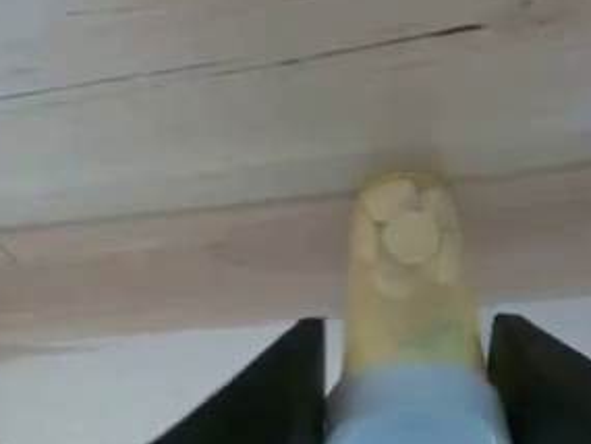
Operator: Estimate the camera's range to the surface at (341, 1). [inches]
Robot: 4.7
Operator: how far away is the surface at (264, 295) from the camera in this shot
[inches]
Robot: 6.4
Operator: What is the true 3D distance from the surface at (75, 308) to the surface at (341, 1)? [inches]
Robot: 4.0
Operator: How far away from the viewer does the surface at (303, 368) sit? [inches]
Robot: 3.4
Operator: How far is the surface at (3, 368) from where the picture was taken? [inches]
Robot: 7.4
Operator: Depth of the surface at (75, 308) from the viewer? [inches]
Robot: 6.7
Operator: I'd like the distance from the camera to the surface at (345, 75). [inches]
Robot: 5.0
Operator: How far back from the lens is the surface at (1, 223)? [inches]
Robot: 6.2
